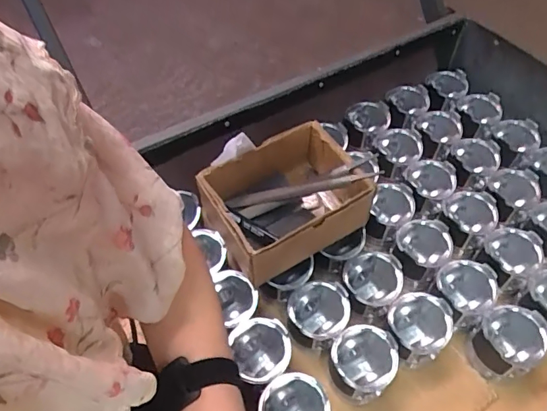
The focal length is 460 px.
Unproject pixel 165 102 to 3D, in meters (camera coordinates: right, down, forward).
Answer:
(-0.398, -0.380, 1.700)

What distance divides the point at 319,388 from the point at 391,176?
1.306 feet

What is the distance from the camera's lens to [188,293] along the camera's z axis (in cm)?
37.8

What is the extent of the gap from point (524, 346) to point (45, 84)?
64.4 centimetres

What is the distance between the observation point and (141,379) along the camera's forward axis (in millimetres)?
237

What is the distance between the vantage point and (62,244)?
0.761ft

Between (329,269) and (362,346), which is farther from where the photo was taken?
(329,269)

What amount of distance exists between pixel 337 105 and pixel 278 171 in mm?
176

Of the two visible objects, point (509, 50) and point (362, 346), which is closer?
point (362, 346)

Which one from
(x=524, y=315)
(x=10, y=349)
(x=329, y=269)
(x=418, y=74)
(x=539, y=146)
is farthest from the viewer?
(x=418, y=74)

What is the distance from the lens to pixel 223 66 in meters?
1.69

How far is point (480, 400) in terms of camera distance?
2.040 ft

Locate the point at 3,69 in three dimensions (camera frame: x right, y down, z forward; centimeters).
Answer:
(-11.4, -5.7, 19.6)

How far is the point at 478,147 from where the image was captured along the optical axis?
799mm

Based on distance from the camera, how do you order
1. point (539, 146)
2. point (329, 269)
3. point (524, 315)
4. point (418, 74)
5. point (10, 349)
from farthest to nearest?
point (418, 74), point (539, 146), point (329, 269), point (524, 315), point (10, 349)

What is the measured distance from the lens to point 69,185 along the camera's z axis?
0.22m

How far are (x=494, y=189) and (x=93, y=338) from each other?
691 mm

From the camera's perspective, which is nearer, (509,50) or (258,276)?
(258,276)

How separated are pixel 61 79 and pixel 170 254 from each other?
0.15 metres

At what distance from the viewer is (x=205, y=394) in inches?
13.23

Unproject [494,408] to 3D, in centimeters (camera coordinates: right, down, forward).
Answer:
(29.8, 27.4, 61.8)

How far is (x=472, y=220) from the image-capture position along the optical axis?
73.1cm
